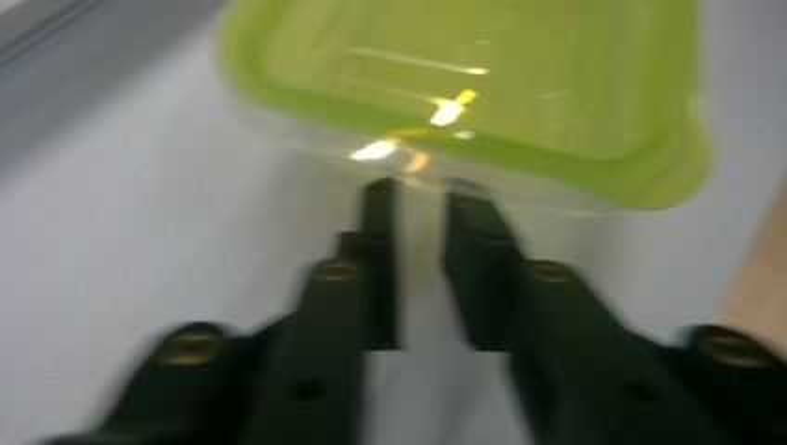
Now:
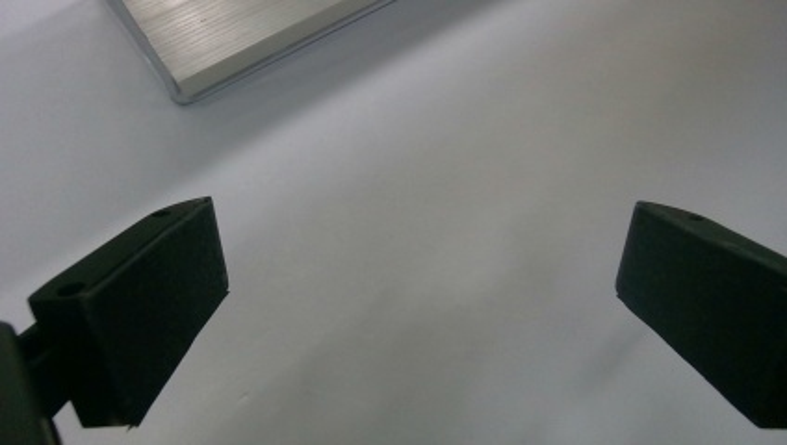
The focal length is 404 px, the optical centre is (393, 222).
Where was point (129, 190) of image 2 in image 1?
out of view
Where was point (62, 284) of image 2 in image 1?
on the gripper
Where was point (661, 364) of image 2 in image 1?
[496, 427]
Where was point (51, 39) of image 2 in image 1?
out of view
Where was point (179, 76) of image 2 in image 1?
out of view
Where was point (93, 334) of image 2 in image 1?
on the gripper
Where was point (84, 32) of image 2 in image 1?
out of view
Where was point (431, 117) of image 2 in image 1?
[229, 132]
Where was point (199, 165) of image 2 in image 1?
out of view
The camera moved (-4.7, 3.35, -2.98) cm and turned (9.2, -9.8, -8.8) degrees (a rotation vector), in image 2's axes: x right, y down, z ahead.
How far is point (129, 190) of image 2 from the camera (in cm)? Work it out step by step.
Same point in image 1: out of view, so can't triangulate
Estimated depth ≈ 17.5 cm
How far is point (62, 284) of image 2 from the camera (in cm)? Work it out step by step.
Same point in image 1: it moves with the camera, so can't triangulate
Estimated depth ≈ 6.0 cm
